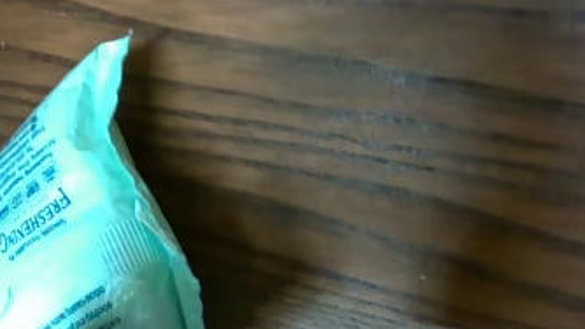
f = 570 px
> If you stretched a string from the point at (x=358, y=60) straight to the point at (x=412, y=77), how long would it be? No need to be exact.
Best guess: 1 cm.
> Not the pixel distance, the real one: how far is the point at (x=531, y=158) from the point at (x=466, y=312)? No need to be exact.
I get 3 cm.
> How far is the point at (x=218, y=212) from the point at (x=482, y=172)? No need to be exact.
They're about 5 cm apart.
